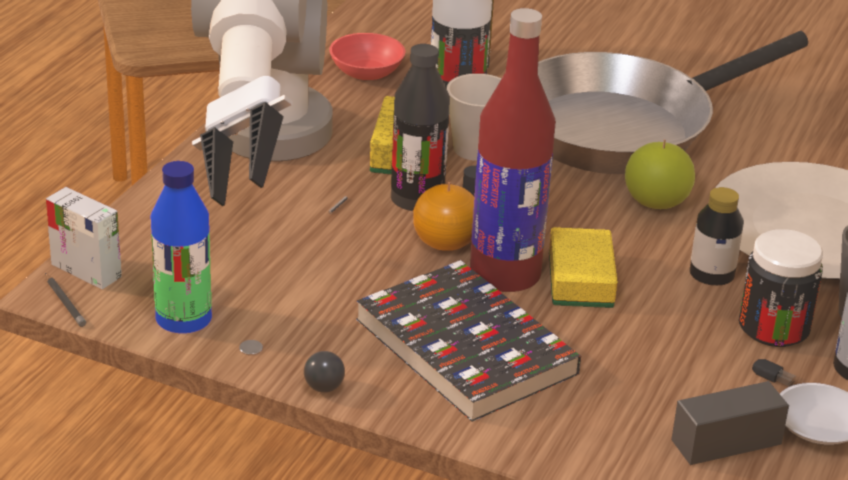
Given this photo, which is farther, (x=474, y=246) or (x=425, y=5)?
(x=425, y=5)

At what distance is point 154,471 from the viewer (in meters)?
2.75

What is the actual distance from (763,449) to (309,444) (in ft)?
4.13

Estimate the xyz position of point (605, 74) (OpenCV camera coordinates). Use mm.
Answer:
(225, -205, 2225)

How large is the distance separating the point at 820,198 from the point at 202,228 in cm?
73.4

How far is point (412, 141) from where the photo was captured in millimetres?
1939

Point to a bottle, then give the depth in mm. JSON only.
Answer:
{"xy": [181, 253], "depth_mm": 1730}

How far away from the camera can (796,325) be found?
178.8 cm

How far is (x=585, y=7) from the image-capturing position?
2428 millimetres

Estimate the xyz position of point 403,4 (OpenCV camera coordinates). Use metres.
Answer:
(-0.028, -0.317, 2.412)

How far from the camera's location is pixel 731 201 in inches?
72.75

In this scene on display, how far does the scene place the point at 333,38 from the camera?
7.618 ft

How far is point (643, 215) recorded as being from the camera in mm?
2001

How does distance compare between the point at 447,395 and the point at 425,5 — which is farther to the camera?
the point at 425,5

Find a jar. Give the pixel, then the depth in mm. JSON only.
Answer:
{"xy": [781, 288], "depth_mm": 1761}

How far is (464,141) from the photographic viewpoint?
6.791ft

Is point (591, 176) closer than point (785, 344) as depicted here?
No

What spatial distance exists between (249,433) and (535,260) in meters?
1.09

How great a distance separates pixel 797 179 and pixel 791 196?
30 mm
